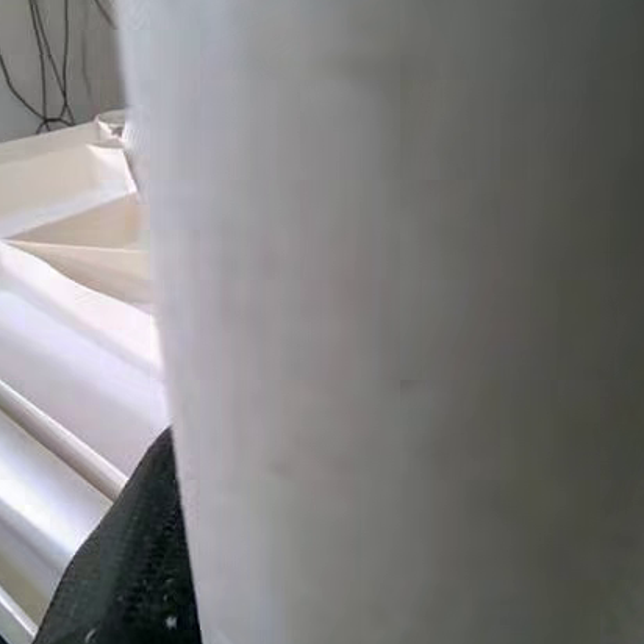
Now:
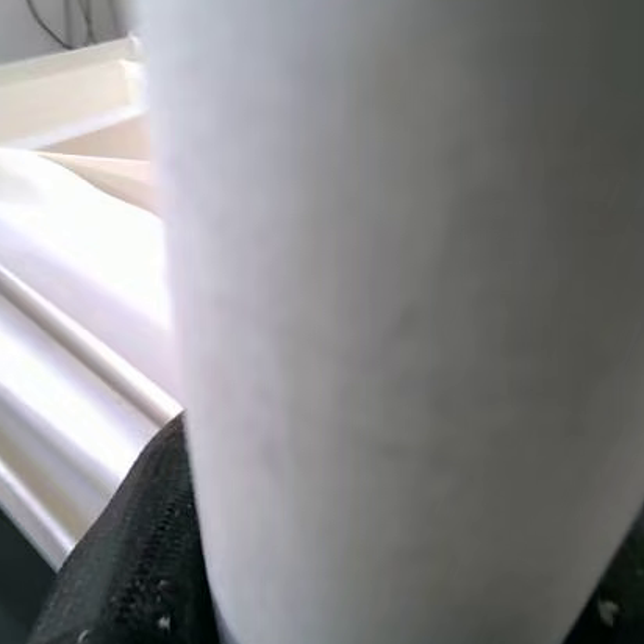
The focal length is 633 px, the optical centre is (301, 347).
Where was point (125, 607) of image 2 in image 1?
on the gripper
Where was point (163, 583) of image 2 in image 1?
on the gripper
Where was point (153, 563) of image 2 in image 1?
on the gripper
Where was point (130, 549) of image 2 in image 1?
on the gripper
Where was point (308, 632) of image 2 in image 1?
out of view
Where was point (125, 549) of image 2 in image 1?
on the gripper
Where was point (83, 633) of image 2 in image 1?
on the gripper
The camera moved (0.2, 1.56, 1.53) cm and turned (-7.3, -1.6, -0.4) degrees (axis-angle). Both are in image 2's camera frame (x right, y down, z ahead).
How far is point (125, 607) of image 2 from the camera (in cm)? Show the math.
Same point in image 1: it moves with the camera, so can't triangulate
Depth ≈ 5.8 cm
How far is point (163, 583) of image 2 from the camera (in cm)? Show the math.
Same point in image 1: it moves with the camera, so can't triangulate
Depth ≈ 6.0 cm
